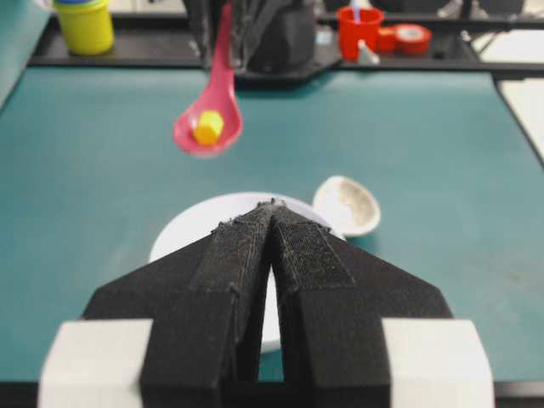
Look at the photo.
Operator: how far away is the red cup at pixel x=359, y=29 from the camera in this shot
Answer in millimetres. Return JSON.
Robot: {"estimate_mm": 821}
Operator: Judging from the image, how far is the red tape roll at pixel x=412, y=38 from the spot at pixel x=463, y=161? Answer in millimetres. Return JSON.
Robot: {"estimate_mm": 319}
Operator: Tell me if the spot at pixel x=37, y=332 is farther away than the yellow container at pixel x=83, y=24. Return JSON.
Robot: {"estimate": false}
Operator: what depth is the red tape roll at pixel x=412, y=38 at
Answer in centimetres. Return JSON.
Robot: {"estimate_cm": 86.6}
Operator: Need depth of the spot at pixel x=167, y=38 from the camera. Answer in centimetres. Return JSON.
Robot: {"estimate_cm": 89.8}
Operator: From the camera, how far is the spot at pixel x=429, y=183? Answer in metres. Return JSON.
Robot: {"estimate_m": 0.598}
